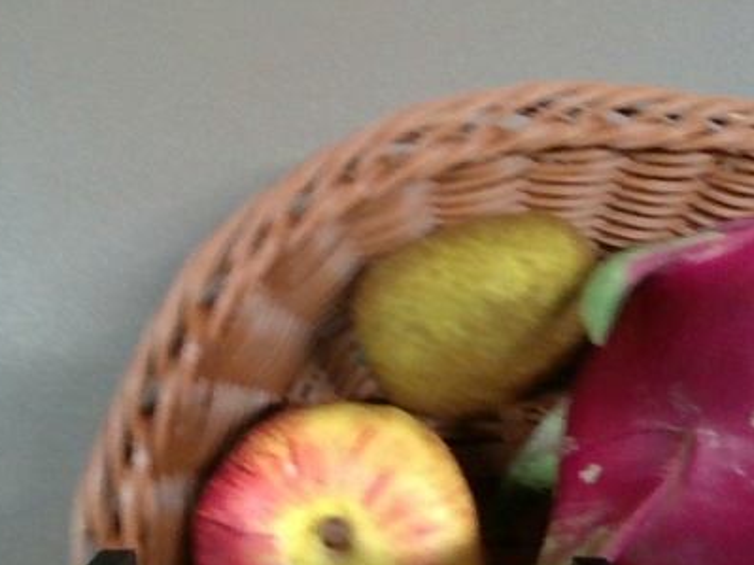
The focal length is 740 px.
the pear width (real) (cm) = 6.4
camera-to-apple distance (cm) = 16.6
est. distance the pear at (471, 312) to the apple at (335, 547) (cm) = 6.3
depth at the pear (cm) = 17.8
